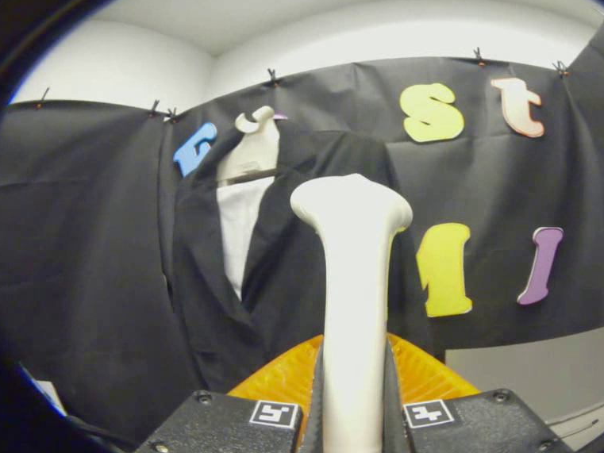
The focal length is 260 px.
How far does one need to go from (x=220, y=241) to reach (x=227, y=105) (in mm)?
887

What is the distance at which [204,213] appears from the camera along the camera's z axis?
402mm

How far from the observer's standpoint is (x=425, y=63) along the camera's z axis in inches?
26.12

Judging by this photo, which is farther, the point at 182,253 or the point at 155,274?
the point at 155,274

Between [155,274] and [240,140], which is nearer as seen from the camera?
[240,140]

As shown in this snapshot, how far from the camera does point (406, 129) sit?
0.69 metres

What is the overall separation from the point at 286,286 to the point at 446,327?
0.58 meters

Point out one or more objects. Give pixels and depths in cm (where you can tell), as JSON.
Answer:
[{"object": "dark jacket", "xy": [286, 262], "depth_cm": 33.5}, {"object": "pale hanger form", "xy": [251, 147]}, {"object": "garment steamer", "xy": [351, 303], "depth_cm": 11.6}, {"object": "white shirt", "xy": [238, 231], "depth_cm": 38.1}, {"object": "grey board", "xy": [558, 378]}]

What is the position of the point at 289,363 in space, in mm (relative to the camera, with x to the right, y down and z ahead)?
(-9, 71, 101)

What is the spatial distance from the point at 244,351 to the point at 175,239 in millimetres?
240

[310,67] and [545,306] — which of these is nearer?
[545,306]

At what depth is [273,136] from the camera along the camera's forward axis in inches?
15.56

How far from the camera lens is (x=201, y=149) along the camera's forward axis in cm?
95.3

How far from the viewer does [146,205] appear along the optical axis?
2.920 feet

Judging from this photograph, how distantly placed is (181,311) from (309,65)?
3.762ft

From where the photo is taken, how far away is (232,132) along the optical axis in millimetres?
420

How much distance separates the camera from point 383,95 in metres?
0.72

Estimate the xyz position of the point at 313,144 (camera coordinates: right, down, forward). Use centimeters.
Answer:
(1.3, -13.6, 35.7)
